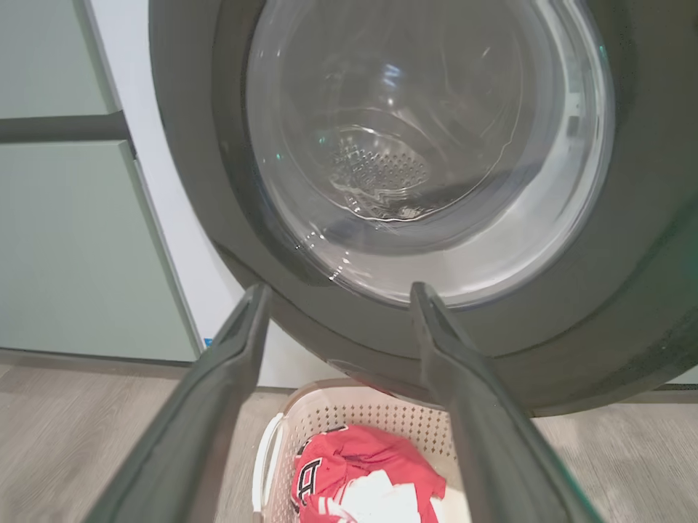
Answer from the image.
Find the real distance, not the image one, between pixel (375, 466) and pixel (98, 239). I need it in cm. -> 49.3 cm
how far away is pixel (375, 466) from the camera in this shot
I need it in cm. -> 50.4 cm
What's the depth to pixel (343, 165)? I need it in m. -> 0.420 m
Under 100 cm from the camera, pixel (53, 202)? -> Yes
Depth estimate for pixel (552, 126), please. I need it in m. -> 0.360 m
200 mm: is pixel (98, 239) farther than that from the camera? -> Yes
